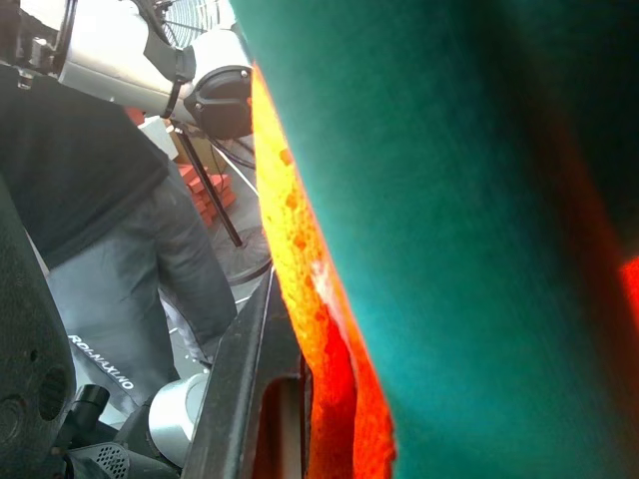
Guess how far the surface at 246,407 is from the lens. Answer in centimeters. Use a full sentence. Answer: The range from the camera to the surface at 246,407 is 6.1 cm.
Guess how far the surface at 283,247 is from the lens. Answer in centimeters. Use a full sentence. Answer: The range from the camera to the surface at 283,247 is 6.4 cm.
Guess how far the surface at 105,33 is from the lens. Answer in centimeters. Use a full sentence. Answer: The range from the camera to the surface at 105,33 is 26.5 cm.
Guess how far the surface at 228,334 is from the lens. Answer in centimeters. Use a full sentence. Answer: The range from the camera to the surface at 228,334 is 7.7 cm.
